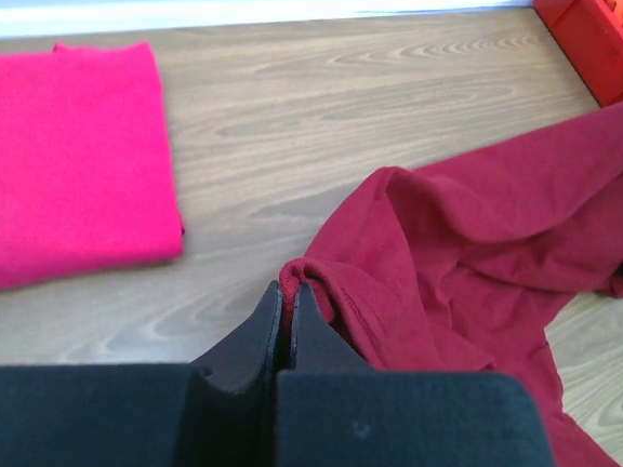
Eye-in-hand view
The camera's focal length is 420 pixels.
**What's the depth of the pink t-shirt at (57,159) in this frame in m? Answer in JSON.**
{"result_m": 0.336}

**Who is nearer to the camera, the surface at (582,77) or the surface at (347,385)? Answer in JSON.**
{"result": "surface at (347,385)"}

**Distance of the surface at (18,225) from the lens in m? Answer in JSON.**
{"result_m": 0.305}

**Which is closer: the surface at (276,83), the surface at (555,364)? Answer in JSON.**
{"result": "surface at (555,364)"}

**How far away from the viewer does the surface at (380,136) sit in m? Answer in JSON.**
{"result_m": 0.463}

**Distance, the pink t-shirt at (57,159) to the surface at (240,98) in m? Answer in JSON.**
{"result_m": 0.183}

